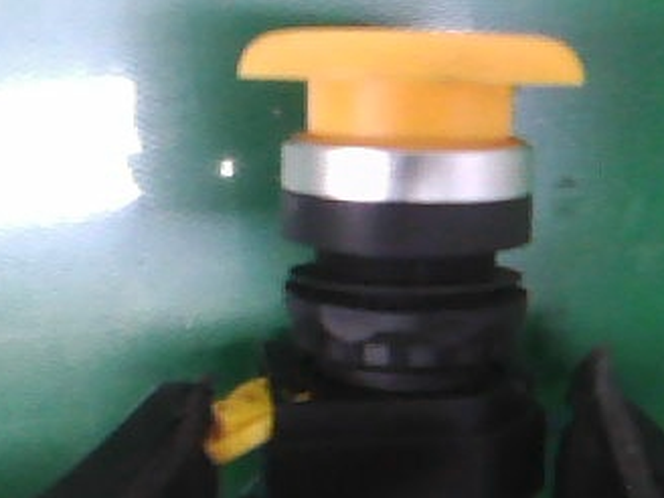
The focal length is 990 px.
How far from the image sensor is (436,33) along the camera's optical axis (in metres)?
0.104

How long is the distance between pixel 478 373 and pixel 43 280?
0.062m

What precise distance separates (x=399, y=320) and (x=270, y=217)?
3.7 cm

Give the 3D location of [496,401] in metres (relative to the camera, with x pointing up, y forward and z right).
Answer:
(-0.017, 0.108, 0.018)

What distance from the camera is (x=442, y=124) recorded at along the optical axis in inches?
4.21

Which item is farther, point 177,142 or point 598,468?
point 177,142

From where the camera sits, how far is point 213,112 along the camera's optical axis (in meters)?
0.135

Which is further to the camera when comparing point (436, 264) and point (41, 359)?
point (41, 359)

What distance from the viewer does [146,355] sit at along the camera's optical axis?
5.51 inches

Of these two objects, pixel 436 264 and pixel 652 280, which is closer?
pixel 436 264

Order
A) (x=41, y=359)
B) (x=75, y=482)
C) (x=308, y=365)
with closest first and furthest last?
(x=75, y=482) → (x=308, y=365) → (x=41, y=359)

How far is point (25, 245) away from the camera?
0.137m

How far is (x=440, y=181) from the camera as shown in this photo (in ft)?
0.344

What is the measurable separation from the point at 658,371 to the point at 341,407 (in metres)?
0.059

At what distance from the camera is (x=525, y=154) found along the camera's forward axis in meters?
0.111

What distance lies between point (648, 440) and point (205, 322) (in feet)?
0.207

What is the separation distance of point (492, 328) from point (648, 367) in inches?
1.78

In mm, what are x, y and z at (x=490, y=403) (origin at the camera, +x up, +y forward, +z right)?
(-17, 108, 17)

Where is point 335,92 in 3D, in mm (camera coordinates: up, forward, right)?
(17, 110, 0)

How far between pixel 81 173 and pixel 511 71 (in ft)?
0.203

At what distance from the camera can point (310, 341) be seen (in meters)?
0.112

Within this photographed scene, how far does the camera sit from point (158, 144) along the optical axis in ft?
0.444

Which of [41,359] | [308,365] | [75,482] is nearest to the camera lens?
[75,482]
